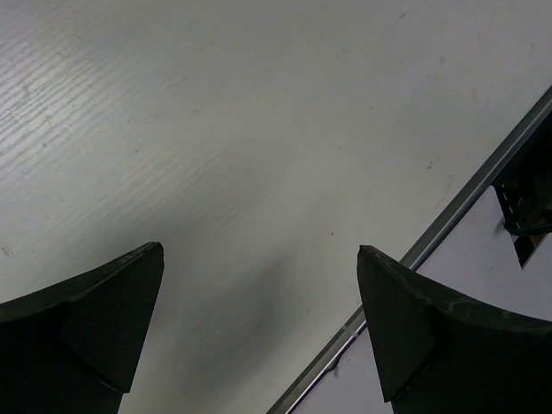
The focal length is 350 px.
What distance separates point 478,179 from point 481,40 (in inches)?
4.77

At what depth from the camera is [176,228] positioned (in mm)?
209

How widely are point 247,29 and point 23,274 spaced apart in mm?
188

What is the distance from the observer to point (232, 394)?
0.24 meters

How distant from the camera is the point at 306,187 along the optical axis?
0.804 ft

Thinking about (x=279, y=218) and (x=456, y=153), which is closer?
(x=279, y=218)

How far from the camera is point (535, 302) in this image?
395mm

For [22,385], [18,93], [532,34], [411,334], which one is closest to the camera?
[22,385]

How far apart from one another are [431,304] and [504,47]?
0.34 meters

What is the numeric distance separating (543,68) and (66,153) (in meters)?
0.42

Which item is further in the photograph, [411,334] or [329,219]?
[329,219]

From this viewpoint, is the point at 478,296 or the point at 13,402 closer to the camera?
the point at 13,402

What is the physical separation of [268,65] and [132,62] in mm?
82

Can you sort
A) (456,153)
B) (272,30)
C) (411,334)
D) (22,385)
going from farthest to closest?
1. (456,153)
2. (272,30)
3. (411,334)
4. (22,385)

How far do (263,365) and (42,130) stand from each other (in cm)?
20.3

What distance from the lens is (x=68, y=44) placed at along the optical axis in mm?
174

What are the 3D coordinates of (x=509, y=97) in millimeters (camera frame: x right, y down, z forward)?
(222, -104, 330)

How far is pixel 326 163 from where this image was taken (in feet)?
0.82

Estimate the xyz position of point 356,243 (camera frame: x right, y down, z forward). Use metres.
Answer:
(0.062, 0.029, 0.271)

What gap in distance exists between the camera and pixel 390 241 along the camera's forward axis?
0.29m

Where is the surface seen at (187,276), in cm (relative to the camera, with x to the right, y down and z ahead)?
(-5.6, 4.3, 21.6)

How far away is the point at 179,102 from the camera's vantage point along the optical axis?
20.1 centimetres

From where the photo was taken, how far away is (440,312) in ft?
0.25
